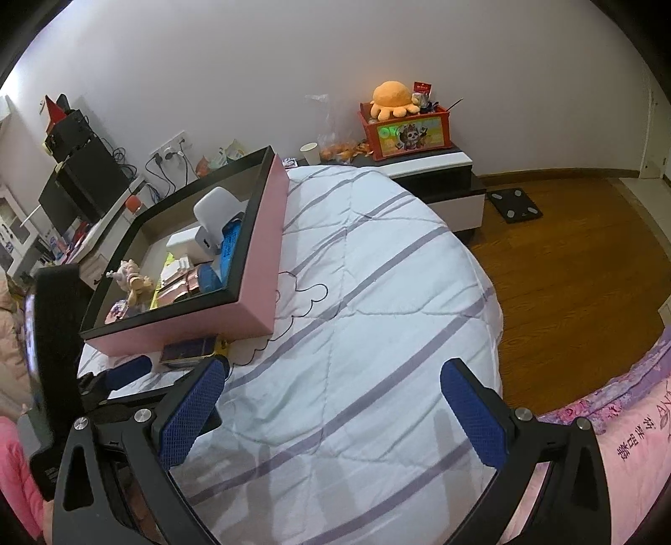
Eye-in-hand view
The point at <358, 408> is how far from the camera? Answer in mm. It's about 141 millimeters away.
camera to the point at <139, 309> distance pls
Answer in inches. Roughly 10.7 inches from the viewpoint.
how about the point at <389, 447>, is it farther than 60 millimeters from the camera yep
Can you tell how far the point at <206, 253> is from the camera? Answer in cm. 26.1 centimeters.
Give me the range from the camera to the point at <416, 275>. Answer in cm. Looks like 18.3 centimeters.
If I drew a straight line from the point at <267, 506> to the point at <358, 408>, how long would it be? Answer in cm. Around 9.0 centimeters, point to point.
